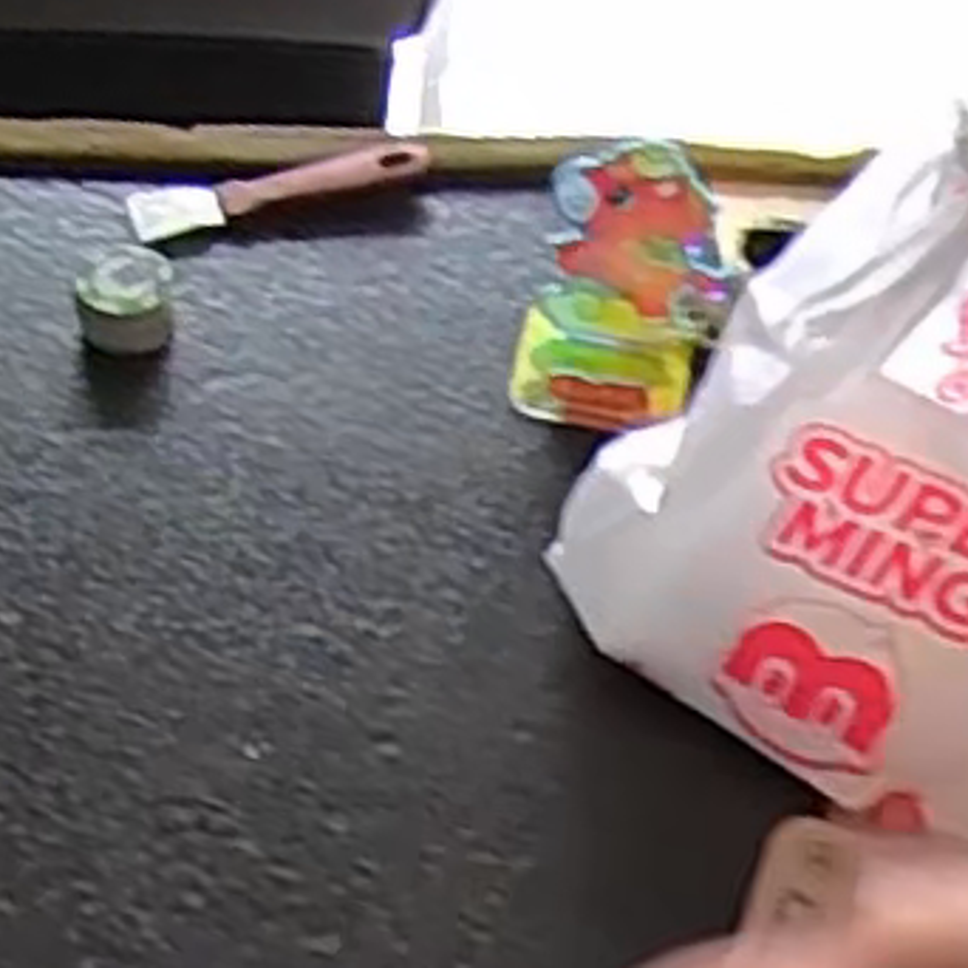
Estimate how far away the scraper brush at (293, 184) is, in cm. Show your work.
Edges: (129, 222), (426, 145)
True span parallel to the image plane ≈ 16.2 cm
Span in the image = √((426 - 129)² + (222 - 145)²) = 307 px
Focal length ≈ 1740 px
Depth = focal length × true span / span in the image = 1740 × 16.2 / 307 = 91.8 cm
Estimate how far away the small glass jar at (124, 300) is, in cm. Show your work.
Edges: (123, 244), (123, 356)
True span parallel to the image plane ≈ 5.4 cm
Span in the image = 356 - 244 = 112 px
Depth = focal length × true span / span in the image = 1740 × 5.4 / 112 = 83.9 cm
